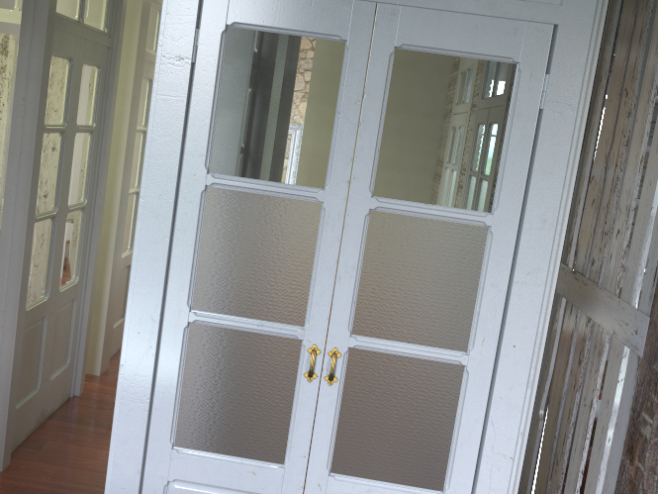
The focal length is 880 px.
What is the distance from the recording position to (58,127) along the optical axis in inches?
168

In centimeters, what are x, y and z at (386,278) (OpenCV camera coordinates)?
(17, 10, 269)

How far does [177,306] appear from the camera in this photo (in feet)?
8.87

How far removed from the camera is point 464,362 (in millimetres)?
2705

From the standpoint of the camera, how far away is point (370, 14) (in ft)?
8.45

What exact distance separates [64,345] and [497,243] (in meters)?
3.11

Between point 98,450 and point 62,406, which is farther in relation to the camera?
point 62,406

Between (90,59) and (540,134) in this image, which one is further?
(90,59)

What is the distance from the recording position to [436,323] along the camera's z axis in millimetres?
2707

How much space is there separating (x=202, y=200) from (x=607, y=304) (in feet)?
4.50

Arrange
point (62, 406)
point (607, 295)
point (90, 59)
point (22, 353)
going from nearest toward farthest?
point (607, 295) → point (22, 353) → point (90, 59) → point (62, 406)

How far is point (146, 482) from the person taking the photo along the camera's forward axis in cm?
278

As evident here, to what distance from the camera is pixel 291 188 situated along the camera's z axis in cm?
265

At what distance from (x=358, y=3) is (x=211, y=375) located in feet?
4.00

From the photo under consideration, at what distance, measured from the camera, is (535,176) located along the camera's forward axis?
8.58ft

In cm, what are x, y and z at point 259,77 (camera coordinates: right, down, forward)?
(-21, -51, 262)

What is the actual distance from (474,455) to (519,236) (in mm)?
691

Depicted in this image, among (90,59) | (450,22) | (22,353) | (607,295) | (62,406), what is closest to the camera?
(450,22)

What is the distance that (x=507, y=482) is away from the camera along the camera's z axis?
2.74 metres

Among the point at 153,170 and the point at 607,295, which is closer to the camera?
the point at 153,170

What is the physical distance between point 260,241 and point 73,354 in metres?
2.84

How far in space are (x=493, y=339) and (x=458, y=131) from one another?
0.63 metres

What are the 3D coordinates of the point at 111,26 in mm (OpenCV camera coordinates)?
(-1237, -1256, 4895)
